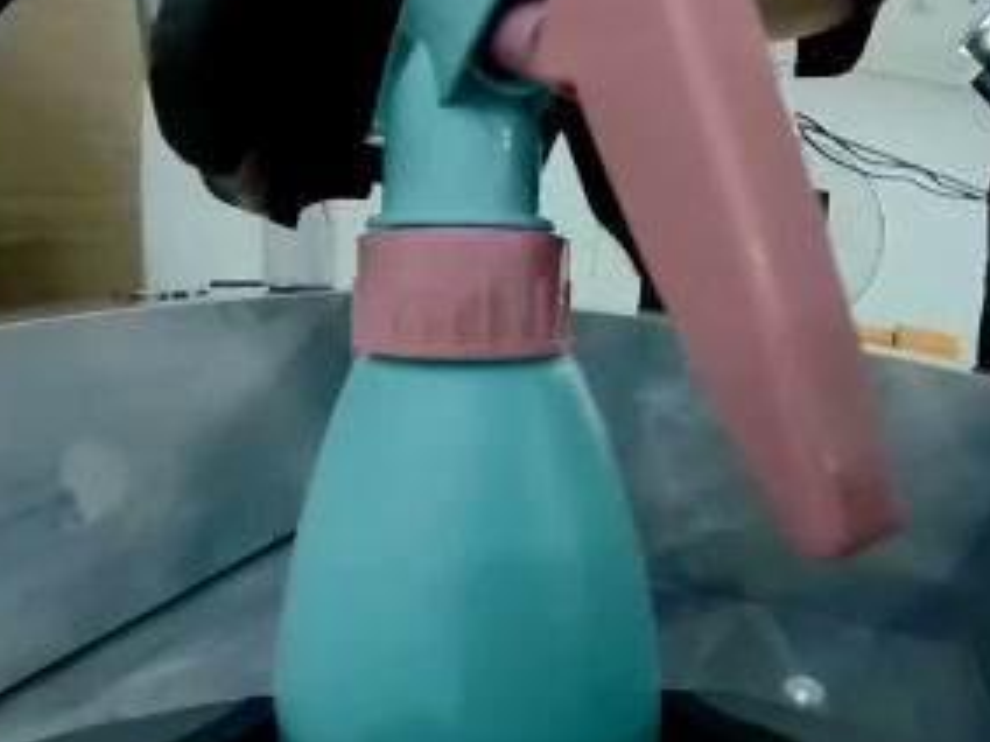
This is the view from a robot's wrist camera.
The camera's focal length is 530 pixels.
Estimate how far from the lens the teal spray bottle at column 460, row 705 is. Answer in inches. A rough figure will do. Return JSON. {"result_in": 2}
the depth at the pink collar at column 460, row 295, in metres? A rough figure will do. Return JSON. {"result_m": 0.06}
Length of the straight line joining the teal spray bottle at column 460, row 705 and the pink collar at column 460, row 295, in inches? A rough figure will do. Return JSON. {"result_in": 2}
